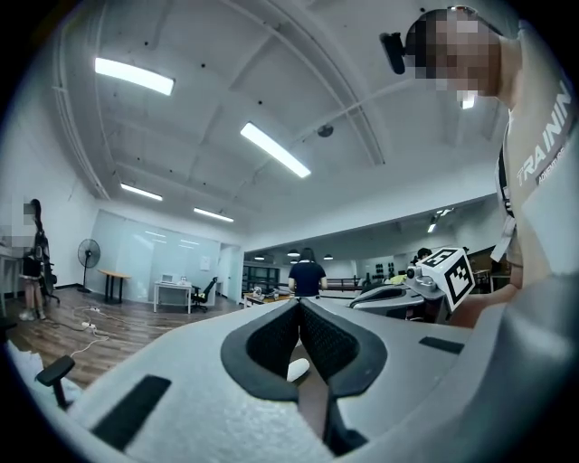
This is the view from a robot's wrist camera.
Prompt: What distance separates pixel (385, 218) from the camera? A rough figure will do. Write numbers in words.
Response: Two hundred twenty-six centimetres

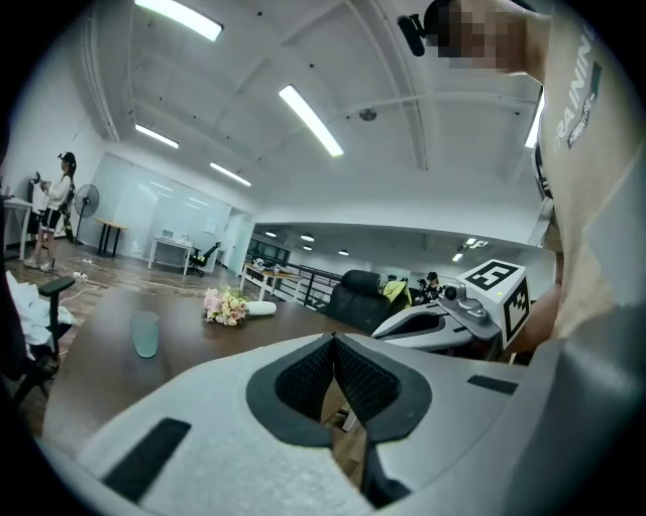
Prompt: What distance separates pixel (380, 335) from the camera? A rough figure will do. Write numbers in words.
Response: Sixteen centimetres

